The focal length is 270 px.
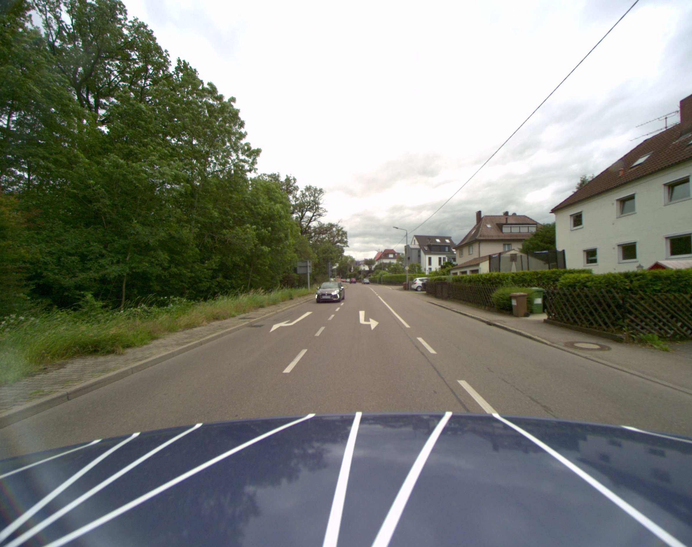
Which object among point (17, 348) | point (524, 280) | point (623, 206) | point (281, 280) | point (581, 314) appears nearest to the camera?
point (17, 348)

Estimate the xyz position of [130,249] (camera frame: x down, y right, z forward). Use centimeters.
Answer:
(-113, -1025, 1329)

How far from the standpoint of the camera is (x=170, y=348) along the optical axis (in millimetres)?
6747

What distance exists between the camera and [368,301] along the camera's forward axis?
64.5 feet

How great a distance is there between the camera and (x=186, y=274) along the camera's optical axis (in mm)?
14946

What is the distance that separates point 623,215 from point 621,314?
49.0ft

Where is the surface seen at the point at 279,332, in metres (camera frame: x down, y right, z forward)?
(1.96, -2.17, 8.92)

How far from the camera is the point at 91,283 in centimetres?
1133

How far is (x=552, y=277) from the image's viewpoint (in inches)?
444

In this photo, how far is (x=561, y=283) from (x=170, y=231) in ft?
58.5

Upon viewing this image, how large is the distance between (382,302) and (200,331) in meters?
11.7

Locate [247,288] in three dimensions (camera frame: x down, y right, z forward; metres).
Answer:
(1.31, -8.38, 23.41)

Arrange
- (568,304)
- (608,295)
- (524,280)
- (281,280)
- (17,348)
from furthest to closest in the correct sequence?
(281,280), (524,280), (568,304), (608,295), (17,348)

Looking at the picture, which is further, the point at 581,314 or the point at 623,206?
the point at 623,206

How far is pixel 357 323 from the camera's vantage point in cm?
1010

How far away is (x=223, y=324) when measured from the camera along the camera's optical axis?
34.0 feet

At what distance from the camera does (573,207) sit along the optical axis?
19.3 m

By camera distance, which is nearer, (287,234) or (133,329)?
(133,329)

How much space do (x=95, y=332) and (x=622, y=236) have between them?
24.8 metres

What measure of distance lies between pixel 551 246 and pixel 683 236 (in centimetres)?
1157

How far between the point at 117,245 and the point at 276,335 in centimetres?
955

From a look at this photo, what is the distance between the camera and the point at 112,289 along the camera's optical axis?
12446 millimetres

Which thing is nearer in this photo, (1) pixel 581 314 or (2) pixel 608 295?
(2) pixel 608 295
